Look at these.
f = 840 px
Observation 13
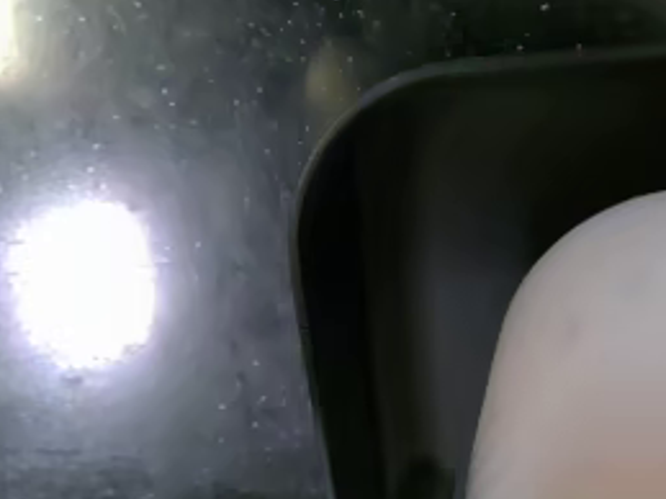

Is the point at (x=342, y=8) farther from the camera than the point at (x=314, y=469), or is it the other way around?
That would be the point at (x=314, y=469).
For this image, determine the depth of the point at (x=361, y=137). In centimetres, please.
14.8 centimeters or so.
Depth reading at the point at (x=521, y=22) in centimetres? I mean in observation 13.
It's about 14.3 centimeters away.
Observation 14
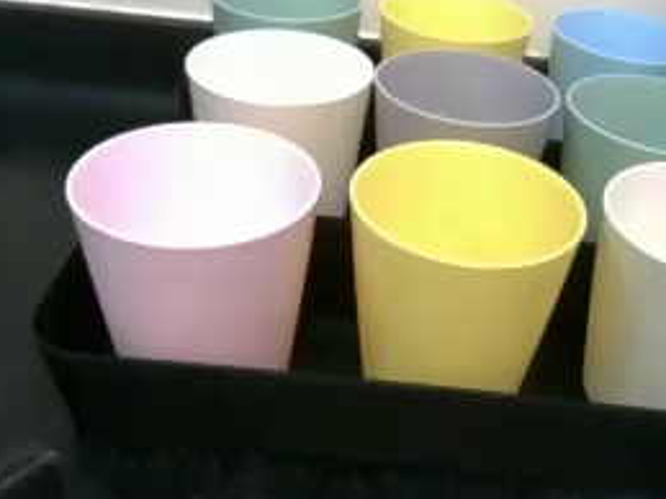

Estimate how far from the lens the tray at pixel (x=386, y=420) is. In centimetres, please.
Estimated at 27.0 centimeters.
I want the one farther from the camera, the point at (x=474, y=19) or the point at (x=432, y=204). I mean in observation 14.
I think the point at (x=474, y=19).
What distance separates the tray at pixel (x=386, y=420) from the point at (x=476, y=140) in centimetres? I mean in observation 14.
Around 11.9 centimeters.
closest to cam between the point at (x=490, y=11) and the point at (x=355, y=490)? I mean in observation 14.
Pretty sure it's the point at (x=355, y=490).
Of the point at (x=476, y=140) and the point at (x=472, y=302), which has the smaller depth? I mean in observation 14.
The point at (x=472, y=302) sits closer.
